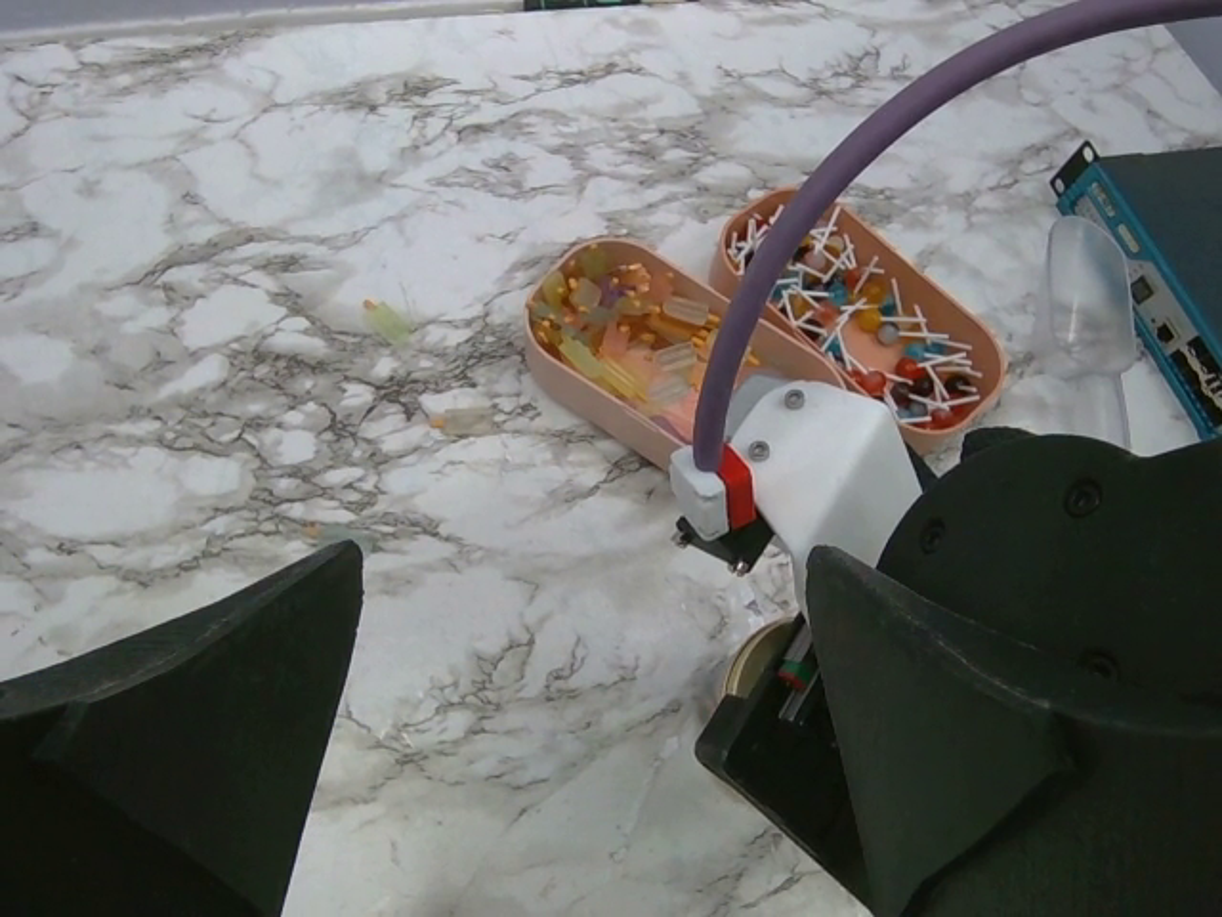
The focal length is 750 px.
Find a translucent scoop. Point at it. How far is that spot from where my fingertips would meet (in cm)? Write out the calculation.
Where the fingertips would meet: pixel (583, 562), depth ≈ 14.9 cm
Translucent scoop: pixel (1083, 342), depth ≈ 52.1 cm
Forward = object depth - fingertip depth = 52.1 - 14.9 = 37.2 cm
Right of the fingertips ≈ 33.4 cm
Down from the fingertips ≈ -10.7 cm
Straight-line distance = √(forward² + right² + down²) = √(37.2² + 33.4² + (-10.7)²) = 51.1 cm
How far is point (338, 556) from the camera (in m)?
0.138
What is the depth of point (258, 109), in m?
0.512
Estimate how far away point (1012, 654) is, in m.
0.090
